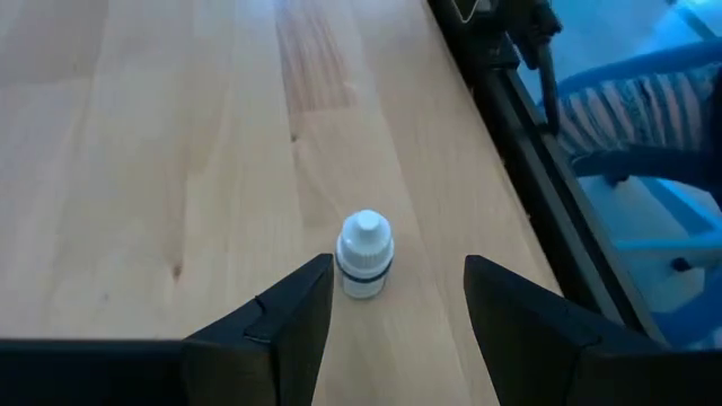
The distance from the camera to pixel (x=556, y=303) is 73 millimeters.
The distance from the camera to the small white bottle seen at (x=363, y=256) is 111 millimeters.
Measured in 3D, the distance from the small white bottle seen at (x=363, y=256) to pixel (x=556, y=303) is 54 millimeters.
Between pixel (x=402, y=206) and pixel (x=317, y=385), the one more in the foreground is pixel (x=317, y=385).
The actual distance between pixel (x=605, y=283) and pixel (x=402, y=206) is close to 87 millimeters.
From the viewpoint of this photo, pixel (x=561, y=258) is 152 millimeters away.
